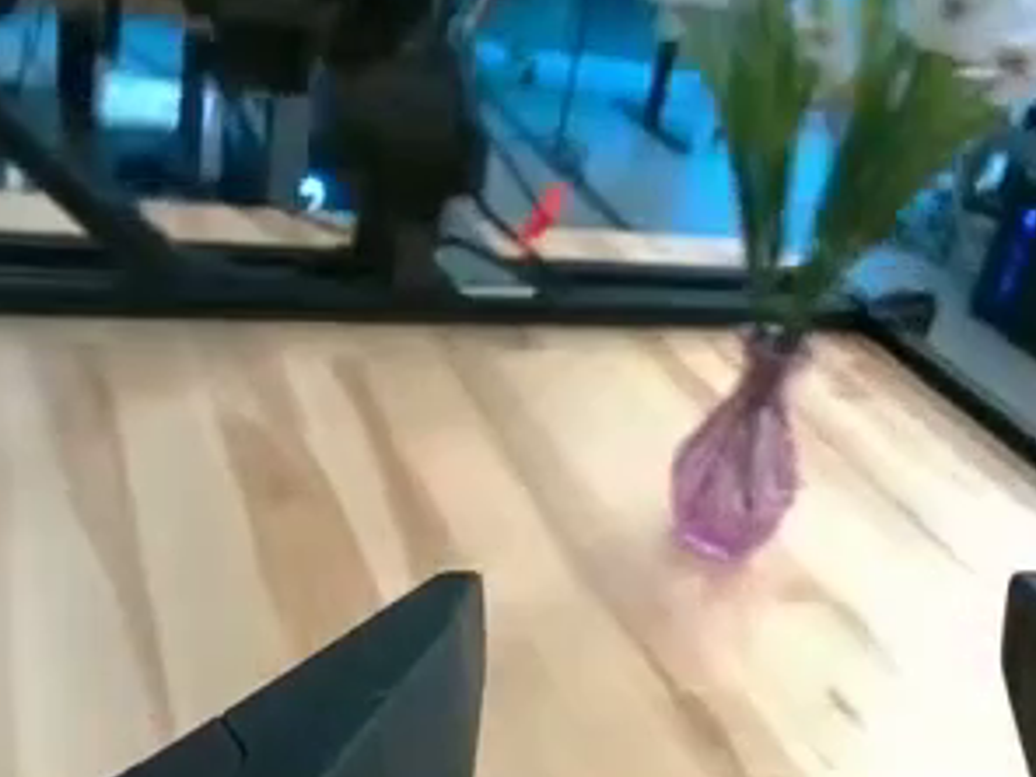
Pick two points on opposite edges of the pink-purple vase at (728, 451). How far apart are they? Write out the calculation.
Physical span ≈ 5.6 cm
Edges: (680, 451), (796, 451)
Span in pixels = 796 − 680 = 116 px
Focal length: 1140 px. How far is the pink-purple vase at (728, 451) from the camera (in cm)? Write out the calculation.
Depth = focal length × physical span / span in pixels = 1140 × 5.6 / 116 = 55.0 cm
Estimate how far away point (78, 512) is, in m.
0.477
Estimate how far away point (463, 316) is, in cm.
73.0
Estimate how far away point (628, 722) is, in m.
0.444
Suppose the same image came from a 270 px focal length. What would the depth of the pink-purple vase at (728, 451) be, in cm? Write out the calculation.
Depth = focal length × physical span / span in pixels = 270 × 5.6 / 116 = 13.0 cm
